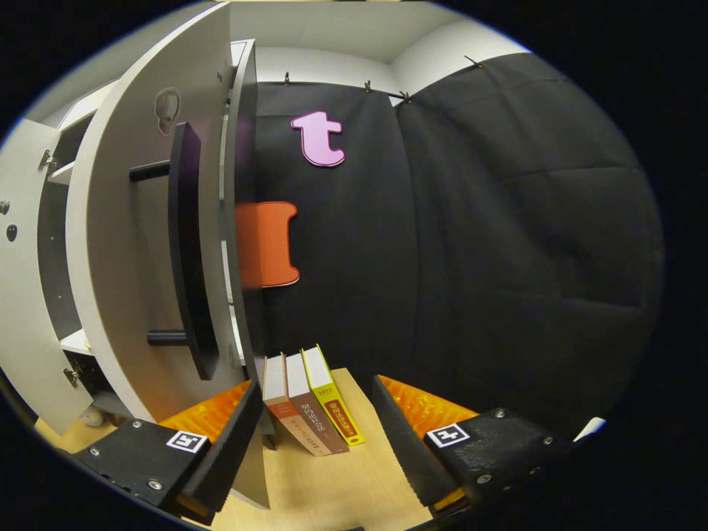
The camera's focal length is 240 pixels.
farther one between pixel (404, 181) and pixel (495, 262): Pixel (404, 181).
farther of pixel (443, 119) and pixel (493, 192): Pixel (443, 119).
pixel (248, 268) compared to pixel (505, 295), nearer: Pixel (248, 268).
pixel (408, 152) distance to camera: 910 millimeters.
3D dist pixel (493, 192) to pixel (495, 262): 254 millimeters.
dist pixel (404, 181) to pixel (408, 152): 201 millimeters.
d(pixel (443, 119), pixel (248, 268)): 972 millimeters.
